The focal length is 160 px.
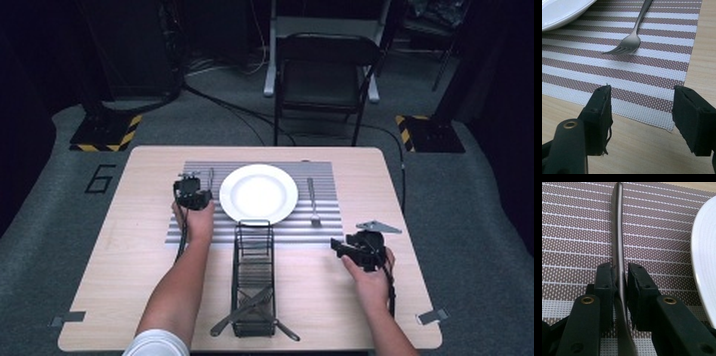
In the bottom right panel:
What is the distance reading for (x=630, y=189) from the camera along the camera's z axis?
17.5 cm

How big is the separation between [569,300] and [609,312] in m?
0.04

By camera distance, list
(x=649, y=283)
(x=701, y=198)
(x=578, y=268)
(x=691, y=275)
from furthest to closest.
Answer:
(x=701, y=198) > (x=691, y=275) > (x=578, y=268) > (x=649, y=283)

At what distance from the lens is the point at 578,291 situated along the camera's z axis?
10.5cm

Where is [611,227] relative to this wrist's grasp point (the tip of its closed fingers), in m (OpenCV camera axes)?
(-0.008, -0.044, 0.024)

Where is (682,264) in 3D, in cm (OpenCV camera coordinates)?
(4.6, -0.3, 14.5)

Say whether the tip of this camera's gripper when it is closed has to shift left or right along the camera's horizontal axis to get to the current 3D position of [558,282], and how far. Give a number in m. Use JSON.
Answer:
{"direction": "left", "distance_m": 0.041}

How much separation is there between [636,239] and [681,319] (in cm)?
9.5

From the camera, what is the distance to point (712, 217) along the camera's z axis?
132 mm

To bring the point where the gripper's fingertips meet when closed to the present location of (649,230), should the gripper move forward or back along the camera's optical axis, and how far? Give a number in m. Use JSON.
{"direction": "forward", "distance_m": 0.040}

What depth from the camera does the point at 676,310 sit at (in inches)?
2.61

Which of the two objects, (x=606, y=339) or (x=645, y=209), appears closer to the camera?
(x=606, y=339)

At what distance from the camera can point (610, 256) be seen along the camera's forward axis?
0.12 meters

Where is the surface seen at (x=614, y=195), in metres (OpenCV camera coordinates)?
(-0.013, -0.065, 0.138)

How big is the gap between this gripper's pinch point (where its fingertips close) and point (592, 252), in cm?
3.1

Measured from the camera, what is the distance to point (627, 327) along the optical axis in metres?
0.09

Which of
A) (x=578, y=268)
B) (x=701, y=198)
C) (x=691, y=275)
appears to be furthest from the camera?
(x=701, y=198)

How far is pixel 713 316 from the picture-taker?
87 mm

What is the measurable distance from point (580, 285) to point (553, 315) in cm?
2.6

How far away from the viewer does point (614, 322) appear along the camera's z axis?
0.295 ft

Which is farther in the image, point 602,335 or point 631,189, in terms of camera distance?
point 631,189

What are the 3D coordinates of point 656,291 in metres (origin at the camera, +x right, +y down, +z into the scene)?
(0.012, 0.011, 0.077)

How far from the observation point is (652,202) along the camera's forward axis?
0.18 meters

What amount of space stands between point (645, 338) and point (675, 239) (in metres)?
0.10

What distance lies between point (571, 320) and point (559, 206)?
0.12m

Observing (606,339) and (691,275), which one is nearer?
(606,339)

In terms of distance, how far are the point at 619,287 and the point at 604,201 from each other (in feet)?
0.33
